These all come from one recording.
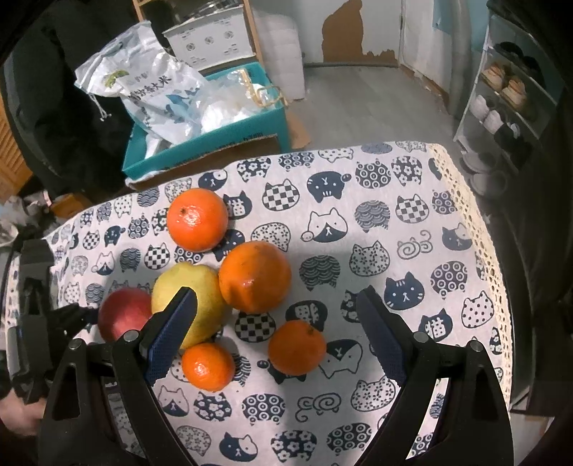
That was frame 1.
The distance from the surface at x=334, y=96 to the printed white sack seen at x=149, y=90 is 35.9 in.
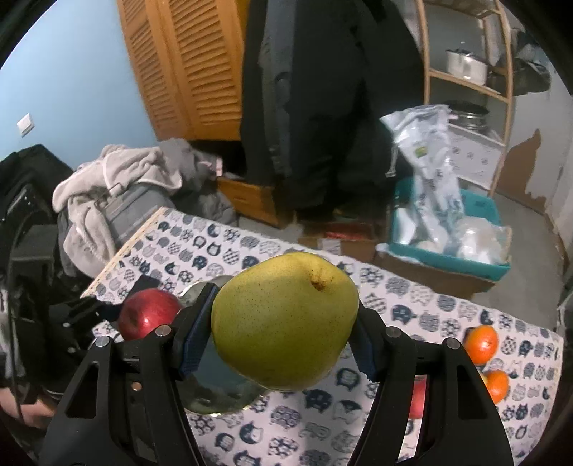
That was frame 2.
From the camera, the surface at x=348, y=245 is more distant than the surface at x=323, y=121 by 10.7 in.
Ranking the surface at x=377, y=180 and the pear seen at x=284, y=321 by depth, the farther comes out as the surface at x=377, y=180.
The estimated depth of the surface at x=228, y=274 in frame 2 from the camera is 17.6 in.
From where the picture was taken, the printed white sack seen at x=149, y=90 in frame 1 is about 13.9 in away.
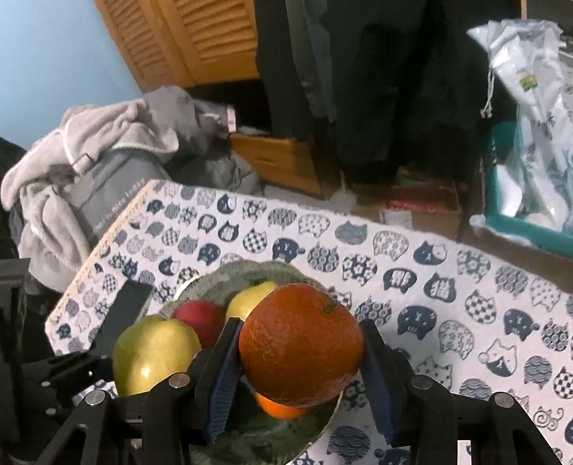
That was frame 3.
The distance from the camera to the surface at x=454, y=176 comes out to 23.3 in.
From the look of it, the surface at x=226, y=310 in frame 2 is 3.6 in from the camera.
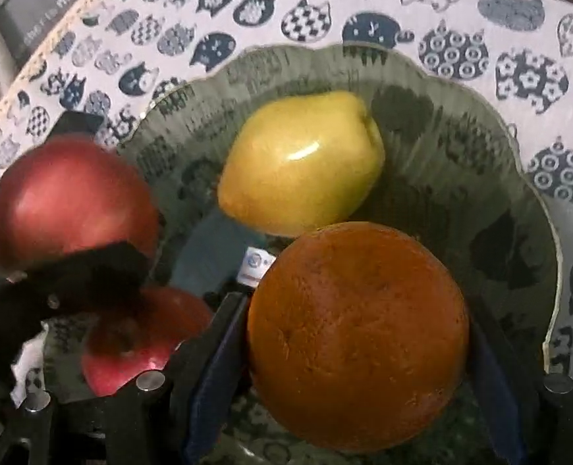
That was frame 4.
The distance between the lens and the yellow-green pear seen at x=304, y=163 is 6.5 in.
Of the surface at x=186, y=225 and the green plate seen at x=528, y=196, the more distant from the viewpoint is the surface at x=186, y=225.
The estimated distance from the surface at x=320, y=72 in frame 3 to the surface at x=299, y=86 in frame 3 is 3.0 in.
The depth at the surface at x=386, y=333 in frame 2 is 2.9 in.
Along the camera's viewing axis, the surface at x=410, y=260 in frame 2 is 16.9 in out.
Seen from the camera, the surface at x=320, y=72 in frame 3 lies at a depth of 18.2 in.
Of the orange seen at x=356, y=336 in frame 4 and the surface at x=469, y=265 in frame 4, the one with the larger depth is the surface at x=469, y=265 in frame 4.
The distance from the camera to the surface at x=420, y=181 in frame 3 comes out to 27.8 in.
